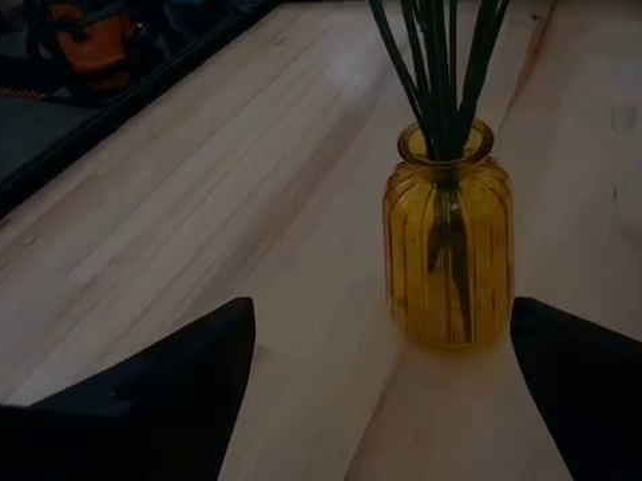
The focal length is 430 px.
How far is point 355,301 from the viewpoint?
0.854 feet

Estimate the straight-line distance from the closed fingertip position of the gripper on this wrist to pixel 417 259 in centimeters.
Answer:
9.0

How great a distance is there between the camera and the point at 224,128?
44.0 cm

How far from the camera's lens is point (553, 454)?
0.180 meters

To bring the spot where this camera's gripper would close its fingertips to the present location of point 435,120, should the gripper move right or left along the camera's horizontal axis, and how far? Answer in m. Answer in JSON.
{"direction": "right", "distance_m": 0.027}

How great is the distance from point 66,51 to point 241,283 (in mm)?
2812

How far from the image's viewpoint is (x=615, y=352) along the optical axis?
0.233 feet

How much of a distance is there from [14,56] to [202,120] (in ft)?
12.639

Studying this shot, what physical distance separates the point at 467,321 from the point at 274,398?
0.354 ft

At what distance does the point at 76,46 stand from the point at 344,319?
281.7 centimetres

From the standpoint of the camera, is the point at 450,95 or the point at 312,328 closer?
the point at 450,95

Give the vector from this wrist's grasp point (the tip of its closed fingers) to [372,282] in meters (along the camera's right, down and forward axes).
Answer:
(0.016, 0.006, 0.158)

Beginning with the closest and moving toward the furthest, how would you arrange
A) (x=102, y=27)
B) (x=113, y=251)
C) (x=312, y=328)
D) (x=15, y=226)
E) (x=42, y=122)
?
(x=312, y=328), (x=113, y=251), (x=15, y=226), (x=102, y=27), (x=42, y=122)

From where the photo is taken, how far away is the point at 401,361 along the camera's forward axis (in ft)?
0.743

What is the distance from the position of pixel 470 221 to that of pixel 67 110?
3211mm

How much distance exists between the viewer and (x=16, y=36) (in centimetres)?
350.5

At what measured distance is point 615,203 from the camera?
26.4 centimetres

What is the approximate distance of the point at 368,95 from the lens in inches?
16.66

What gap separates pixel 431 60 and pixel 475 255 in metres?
0.083

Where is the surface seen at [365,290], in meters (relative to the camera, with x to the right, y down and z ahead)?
(0.028, 0.031, 0.264)

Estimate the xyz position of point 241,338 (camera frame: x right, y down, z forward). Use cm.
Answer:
(-1.7, 2.2, 9.7)

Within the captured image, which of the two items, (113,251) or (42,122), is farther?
(42,122)

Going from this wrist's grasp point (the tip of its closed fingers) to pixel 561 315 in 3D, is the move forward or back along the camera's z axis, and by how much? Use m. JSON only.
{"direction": "back", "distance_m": 0.019}

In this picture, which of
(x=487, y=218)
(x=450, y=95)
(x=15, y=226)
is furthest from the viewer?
(x=15, y=226)

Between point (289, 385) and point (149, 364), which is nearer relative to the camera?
point (149, 364)

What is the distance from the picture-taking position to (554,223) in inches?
10.43

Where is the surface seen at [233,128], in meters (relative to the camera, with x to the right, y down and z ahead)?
(-0.086, -0.111, 0.436)
